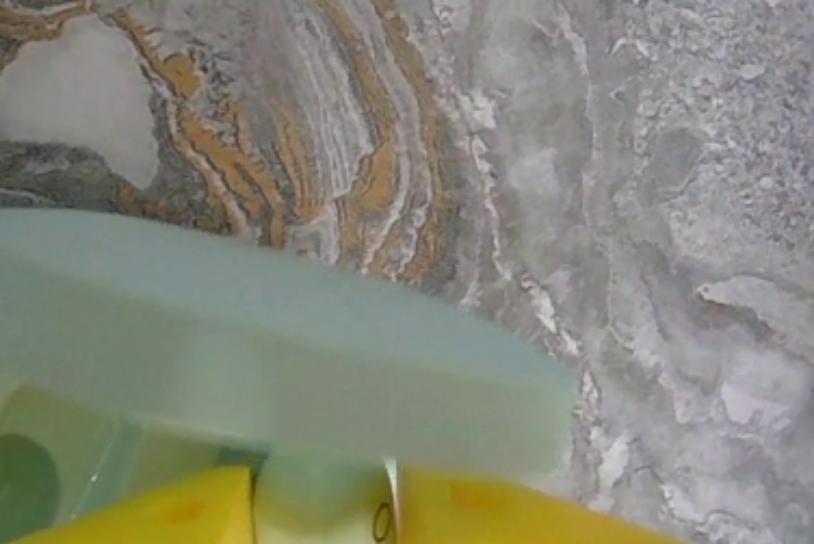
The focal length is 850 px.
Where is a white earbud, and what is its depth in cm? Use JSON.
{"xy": [323, 512], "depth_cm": 8.3}
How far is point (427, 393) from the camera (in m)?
0.07
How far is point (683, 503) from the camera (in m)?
0.15
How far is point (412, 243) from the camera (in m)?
0.12
